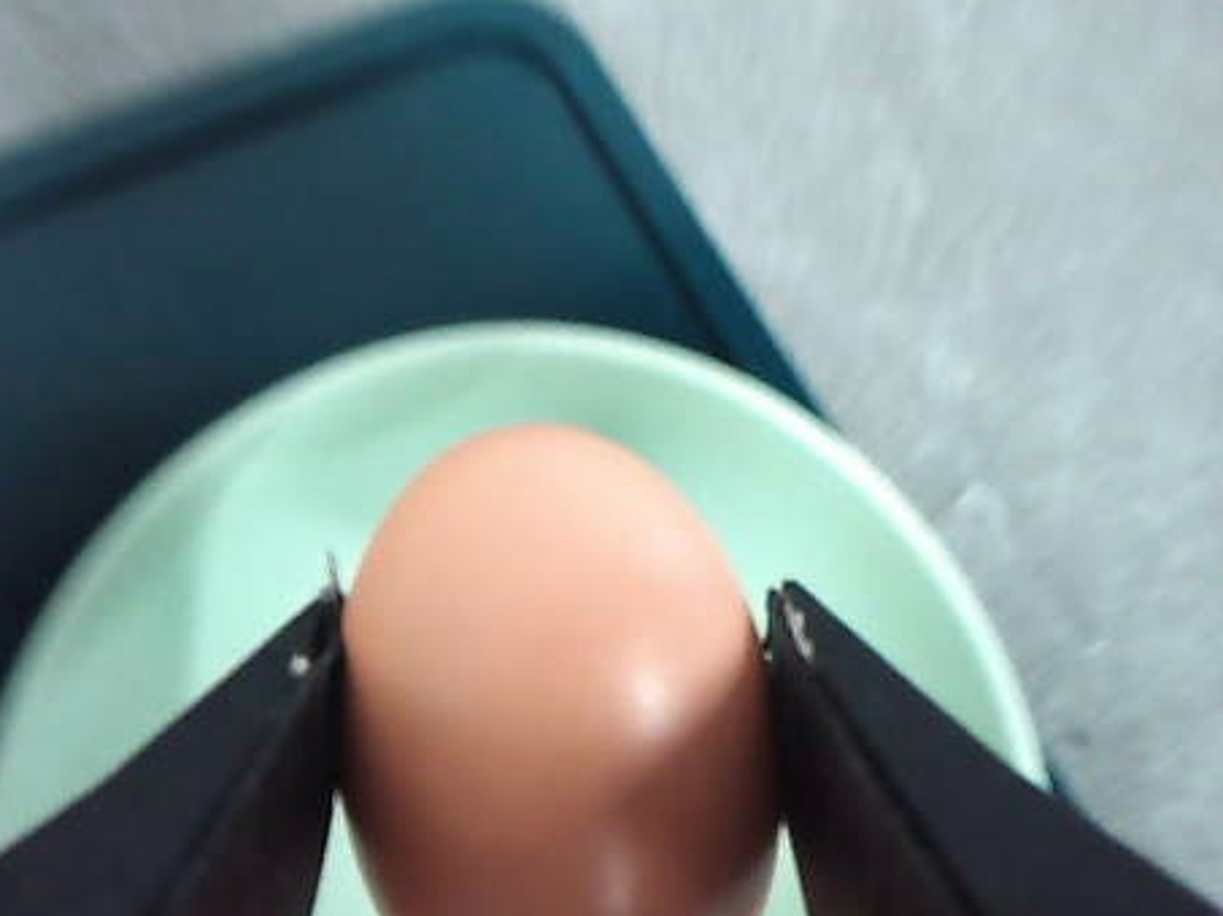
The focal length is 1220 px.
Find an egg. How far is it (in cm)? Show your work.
Location: (562, 741)
Endpoints: (346, 703), (768, 703)
Span in the image = 768 − 346 = 422 px
Actual span ≈ 3.8 cm
Depth = focal length × actual span ÷ span in the image = 1220 × 3.8 ÷ 422 = 11.0 cm
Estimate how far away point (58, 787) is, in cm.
16.0
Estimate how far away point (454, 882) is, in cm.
10.5
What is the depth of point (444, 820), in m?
0.106
